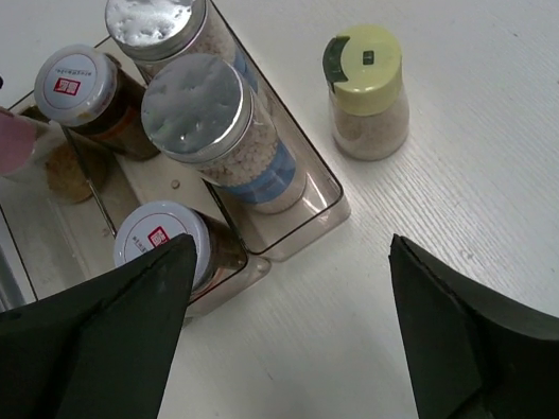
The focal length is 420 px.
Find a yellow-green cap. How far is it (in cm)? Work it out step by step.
Position in the image: (363, 57)
Endpoints: (362, 25), (362, 115)
Size in pixels = 115 − 25 = 90 px
Real size ≈ 5.3 cm
Distance = focal length × real size / size in pixels = 420 × 5.3 / 90 = 24.7 cm
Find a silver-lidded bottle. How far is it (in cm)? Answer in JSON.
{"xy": [205, 118], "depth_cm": 20.5}
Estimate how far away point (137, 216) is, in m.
0.263
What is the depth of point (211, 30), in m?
0.241
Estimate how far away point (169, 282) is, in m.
0.122
